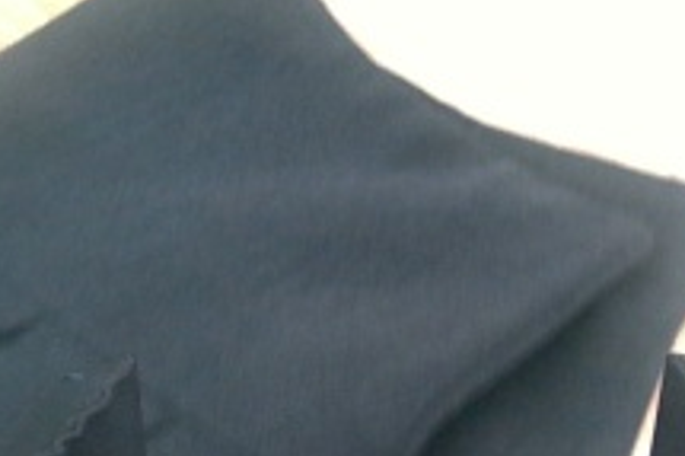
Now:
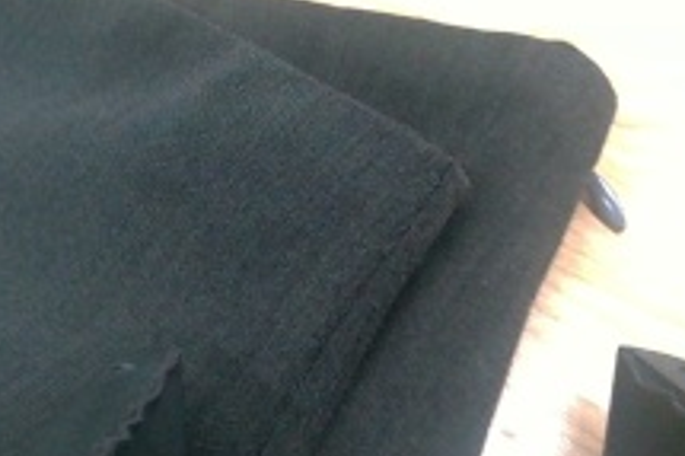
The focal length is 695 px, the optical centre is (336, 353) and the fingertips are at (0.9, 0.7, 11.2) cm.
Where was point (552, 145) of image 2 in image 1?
out of view
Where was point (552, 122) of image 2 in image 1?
out of view
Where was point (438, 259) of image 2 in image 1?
[609, 304]
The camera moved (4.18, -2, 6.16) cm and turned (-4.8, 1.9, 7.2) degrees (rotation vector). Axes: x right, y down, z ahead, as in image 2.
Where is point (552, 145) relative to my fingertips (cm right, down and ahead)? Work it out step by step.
Same point in image 1: out of view, so can't triangulate
Estimated depth ≈ 12.5 cm
Right of the camera = (x - centre x) * depth / focal length = (552 - 336) * 12.5 / 695 = 3.9 cm
Down from the camera = (y - centre y) * depth / focal length = (145 - 353) * 12.5 / 695 = -3.7 cm
From the fingertips = (right, down, depth) - fingertips = (3.9, -3.7, 12.5) - (0.9, 0.7, 11.2) = (3.0, -4.4, 1.3) cm
Between the fingers? no
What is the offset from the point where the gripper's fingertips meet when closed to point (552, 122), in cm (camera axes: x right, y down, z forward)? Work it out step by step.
Same point in image 1: out of view, so can't triangulate
Estimated depth ≈ 12.7 cm
Right of the camera = (x - centre x) * depth / focal length = (552 - 336) * 12.7 / 695 = 3.9 cm
Down from the camera = (y - centre y) * depth / focal length = (122 - 353) * 12.7 / 695 = -4.2 cm
From the fingertips = (right, down, depth) - fingertips = (3.9, -4.2, 12.7) - (0.9, 0.7, 11.2) = (3.0, -4.9, 1.5) cm
Between the fingers? no
